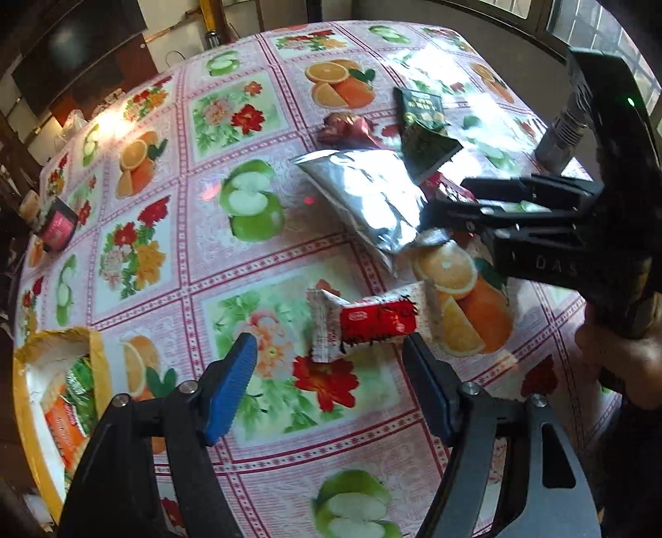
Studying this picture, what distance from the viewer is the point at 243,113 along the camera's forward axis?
214mm

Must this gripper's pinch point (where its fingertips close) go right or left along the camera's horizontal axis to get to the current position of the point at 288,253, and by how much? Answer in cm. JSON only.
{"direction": "left", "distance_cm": 2.6}

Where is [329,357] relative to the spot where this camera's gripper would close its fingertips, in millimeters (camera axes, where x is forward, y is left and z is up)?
(3, -1, -11)

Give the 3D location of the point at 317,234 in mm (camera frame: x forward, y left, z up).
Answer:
(168, 7, 26)

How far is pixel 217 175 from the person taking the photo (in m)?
0.197

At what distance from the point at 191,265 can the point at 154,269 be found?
3.7 cm

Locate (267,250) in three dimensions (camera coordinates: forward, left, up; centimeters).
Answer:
(16.5, 4.1, 1.5)

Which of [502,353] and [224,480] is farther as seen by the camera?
[502,353]

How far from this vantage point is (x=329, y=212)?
175 mm

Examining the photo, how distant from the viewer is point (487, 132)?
211 millimetres

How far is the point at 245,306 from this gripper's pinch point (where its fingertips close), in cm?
5.7

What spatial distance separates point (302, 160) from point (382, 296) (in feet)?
0.323

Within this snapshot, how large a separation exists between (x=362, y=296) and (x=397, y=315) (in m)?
0.030

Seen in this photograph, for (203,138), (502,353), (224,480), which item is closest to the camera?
(224,480)

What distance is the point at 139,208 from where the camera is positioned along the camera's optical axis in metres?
0.192

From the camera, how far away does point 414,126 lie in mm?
154

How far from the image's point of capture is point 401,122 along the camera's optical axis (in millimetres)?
207

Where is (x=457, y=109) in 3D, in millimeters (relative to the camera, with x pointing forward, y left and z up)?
(215, -145, 184)

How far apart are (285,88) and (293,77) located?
0.021 m

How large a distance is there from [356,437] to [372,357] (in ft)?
0.158

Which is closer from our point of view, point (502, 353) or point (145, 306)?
point (502, 353)

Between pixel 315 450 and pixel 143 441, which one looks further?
pixel 315 450

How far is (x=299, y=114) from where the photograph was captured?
0.214m

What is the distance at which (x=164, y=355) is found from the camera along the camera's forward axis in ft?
0.460

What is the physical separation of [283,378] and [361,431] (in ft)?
0.176

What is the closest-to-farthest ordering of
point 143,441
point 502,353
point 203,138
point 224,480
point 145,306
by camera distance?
1. point 143,441
2. point 224,480
3. point 502,353
4. point 145,306
5. point 203,138

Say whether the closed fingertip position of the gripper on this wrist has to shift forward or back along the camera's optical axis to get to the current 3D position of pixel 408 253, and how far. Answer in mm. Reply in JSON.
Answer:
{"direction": "forward", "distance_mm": 31}
